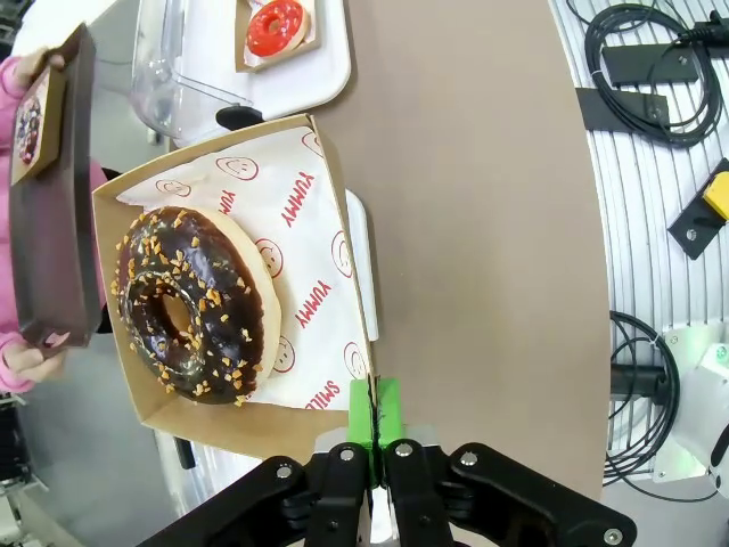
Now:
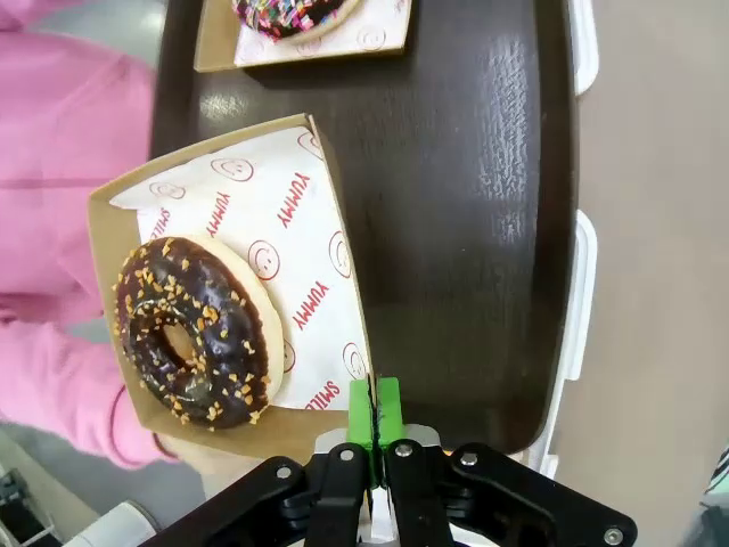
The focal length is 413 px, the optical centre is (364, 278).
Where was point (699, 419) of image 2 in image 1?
[553, 373]
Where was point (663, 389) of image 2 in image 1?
[488, 341]
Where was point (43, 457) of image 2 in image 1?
[75, 527]
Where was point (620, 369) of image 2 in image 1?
[431, 326]
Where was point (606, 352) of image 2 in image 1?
[411, 310]
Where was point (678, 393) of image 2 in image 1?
[510, 344]
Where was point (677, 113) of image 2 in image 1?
[438, 75]
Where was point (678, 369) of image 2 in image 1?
[500, 317]
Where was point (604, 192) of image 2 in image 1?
[376, 165]
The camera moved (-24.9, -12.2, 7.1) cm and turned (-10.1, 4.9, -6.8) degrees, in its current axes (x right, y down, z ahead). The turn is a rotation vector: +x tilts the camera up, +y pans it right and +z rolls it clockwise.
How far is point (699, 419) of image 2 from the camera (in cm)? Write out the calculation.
In image 1: (553, 373)
Lens distortion: too large to triangulate
Estimated depth ≈ 35.8 cm
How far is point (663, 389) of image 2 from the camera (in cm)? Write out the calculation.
In image 1: (488, 341)
Lens distortion: too large to triangulate
Estimated depth ≈ 37.2 cm
